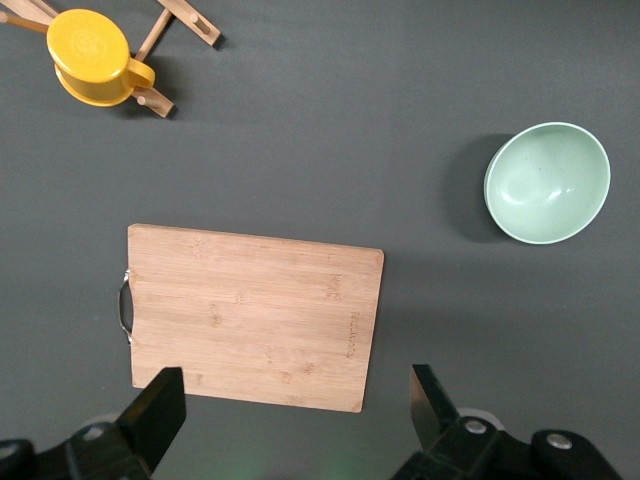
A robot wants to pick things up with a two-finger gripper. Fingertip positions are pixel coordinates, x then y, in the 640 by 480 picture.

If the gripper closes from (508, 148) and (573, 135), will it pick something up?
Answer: No

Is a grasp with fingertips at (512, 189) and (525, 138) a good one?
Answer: No

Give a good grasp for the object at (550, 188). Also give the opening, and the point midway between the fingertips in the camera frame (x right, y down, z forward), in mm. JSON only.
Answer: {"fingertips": [[538, 169], [553, 115]], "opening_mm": 61, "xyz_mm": [255, -116, 441]}

